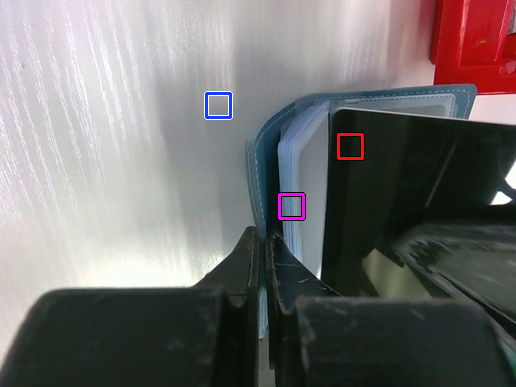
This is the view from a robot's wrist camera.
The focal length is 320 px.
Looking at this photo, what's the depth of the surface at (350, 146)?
Around 0.145 m.

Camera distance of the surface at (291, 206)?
Around 0.122 m.

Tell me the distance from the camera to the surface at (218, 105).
Around 0.142 m.

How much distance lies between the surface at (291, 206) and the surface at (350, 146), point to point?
Around 0.046 m.

